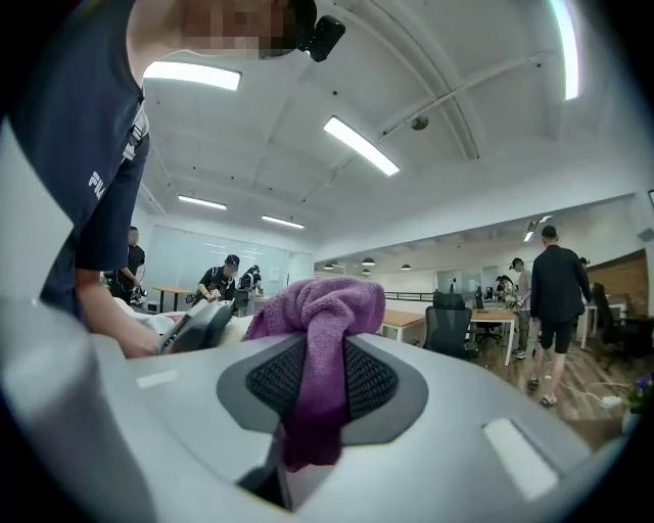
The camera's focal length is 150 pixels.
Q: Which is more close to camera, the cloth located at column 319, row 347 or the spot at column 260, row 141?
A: The cloth located at column 319, row 347
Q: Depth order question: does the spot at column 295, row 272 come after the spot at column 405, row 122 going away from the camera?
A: Yes
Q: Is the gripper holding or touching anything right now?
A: Yes, a fluffy purple towel is draped between its jaws.
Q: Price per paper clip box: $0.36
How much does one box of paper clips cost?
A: One box of paper clips costs $0.36.
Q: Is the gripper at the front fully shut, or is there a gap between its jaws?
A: It is partly open, with a gap between its two dark pads.
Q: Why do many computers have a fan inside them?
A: The fan moves air over hot parts to keep them from overheating.
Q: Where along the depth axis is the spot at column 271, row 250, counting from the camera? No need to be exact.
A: Roughly 501 centimetres
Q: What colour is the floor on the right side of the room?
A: Wood brown
